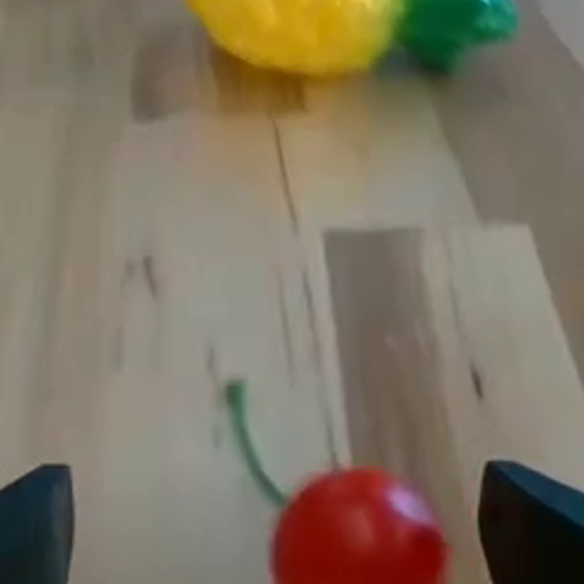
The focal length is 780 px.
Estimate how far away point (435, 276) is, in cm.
16.1
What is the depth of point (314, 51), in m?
0.181
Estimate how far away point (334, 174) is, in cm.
17.9
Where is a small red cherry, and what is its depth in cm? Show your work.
Position in the image: (355, 556)
Edges: (276, 535), (446, 572)
Span in pixels = sqrt((446 - 276)**2 + (572 - 535)**2) = 174 px
Actual span ~ 2.6 cm
Distance from the camera = focal length * actual span / span in pixels = 780 * 2.6 / 174 = 11.7 cm
